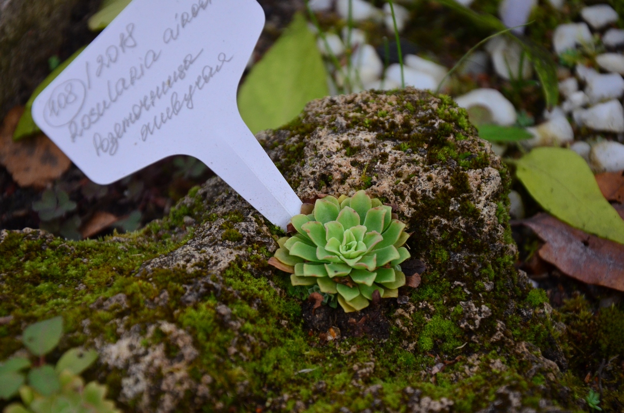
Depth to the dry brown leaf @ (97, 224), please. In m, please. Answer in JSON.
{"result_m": 0.243}
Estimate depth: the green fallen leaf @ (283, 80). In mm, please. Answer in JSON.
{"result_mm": 263}
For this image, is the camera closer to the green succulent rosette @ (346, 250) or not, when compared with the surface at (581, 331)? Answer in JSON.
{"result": true}
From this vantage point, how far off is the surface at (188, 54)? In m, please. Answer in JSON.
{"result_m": 0.182}
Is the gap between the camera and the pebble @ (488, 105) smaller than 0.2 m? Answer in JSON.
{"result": false}
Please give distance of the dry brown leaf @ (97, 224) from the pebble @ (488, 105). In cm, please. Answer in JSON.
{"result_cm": 17.8}
